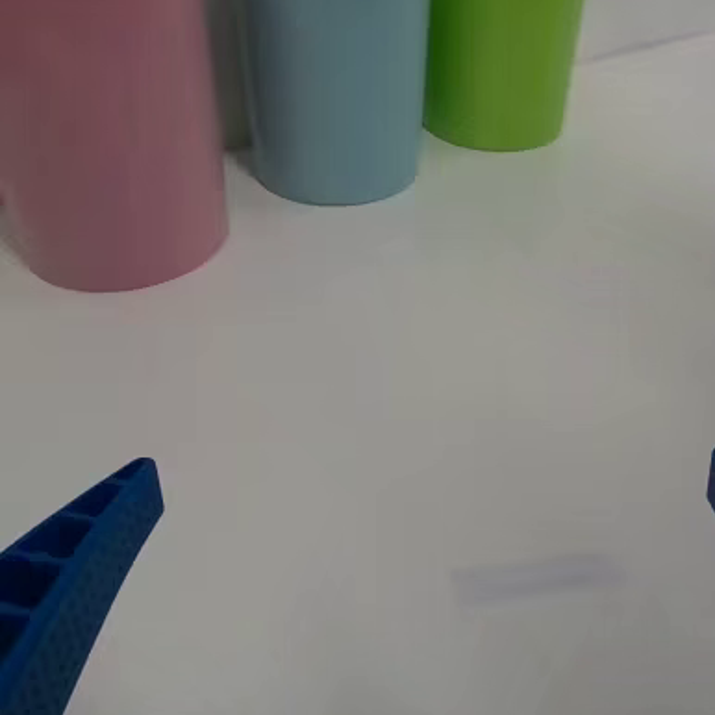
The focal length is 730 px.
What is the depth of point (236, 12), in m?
0.568
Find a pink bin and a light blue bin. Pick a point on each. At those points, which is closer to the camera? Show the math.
Pink bin: at (110, 139), depth ~ 44.9 cm
Light blue bin: at (334, 15), depth ~ 52.3 cm
Comparison: 44.9 < 52.3
Closer to the camera: pink bin
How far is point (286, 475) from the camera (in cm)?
38.5
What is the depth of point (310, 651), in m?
0.308
